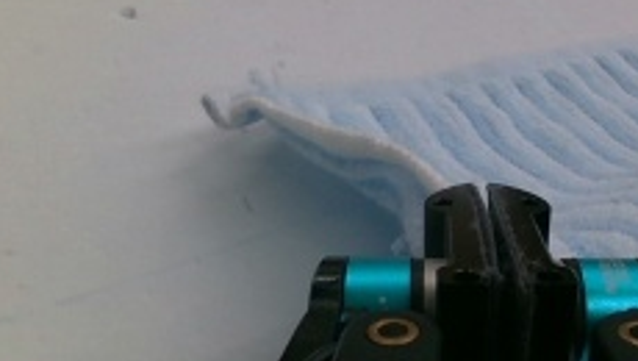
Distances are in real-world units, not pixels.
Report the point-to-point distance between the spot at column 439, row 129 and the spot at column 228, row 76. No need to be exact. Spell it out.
eight centimetres
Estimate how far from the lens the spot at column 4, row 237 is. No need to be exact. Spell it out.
seventeen centimetres
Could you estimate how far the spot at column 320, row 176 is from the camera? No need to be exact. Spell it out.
twenty centimetres
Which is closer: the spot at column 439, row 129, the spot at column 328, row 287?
the spot at column 328, row 287
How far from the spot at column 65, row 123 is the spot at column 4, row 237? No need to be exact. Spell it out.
four centimetres
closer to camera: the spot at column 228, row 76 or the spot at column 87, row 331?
the spot at column 87, row 331
